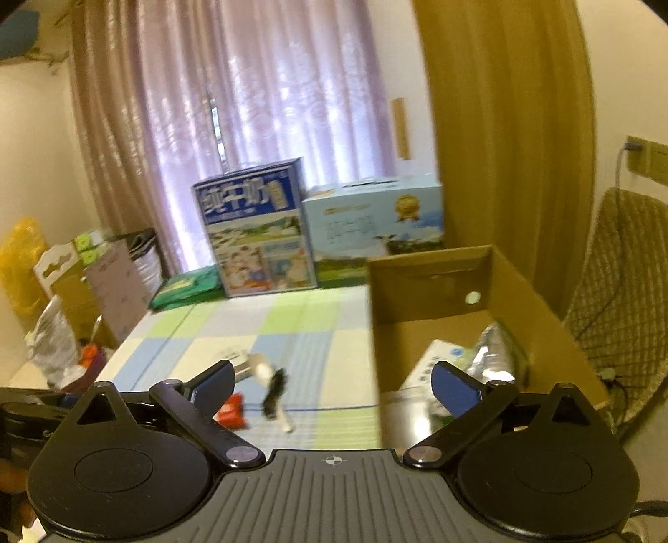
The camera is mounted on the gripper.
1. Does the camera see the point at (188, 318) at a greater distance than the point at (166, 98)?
nope
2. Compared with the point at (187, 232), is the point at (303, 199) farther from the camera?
nope
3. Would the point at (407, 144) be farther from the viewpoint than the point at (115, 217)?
nope
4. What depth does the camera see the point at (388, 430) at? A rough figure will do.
0.34 m
